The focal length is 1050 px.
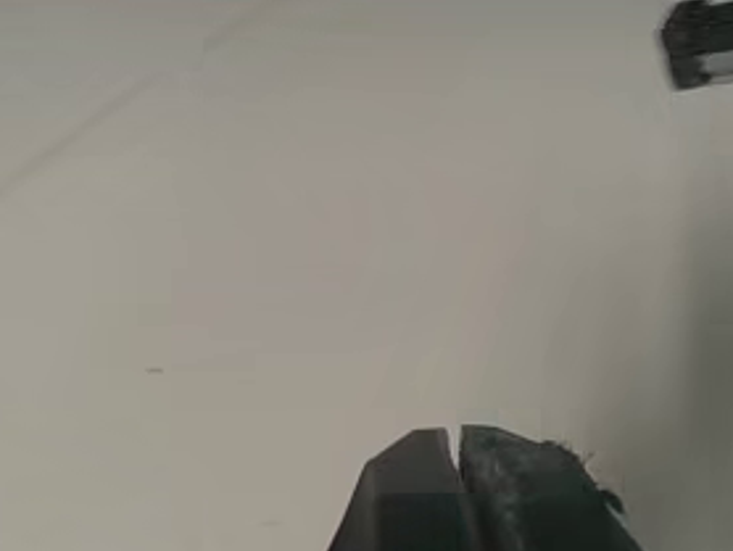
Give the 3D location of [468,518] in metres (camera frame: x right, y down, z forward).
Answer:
(0.008, 0.018, 0.076)

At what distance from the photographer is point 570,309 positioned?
28.5 centimetres

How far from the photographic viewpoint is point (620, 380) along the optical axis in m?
0.26

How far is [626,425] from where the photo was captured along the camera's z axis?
0.796 ft

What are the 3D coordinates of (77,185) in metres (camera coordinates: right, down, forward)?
(-0.103, -0.032, 0.377)

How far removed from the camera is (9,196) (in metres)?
0.37

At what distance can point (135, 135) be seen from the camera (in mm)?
416

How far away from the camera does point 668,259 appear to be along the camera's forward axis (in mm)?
304

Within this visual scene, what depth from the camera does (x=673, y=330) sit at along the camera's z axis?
0.27m

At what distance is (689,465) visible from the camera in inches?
9.01

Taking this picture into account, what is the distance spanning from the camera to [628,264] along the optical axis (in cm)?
30.3
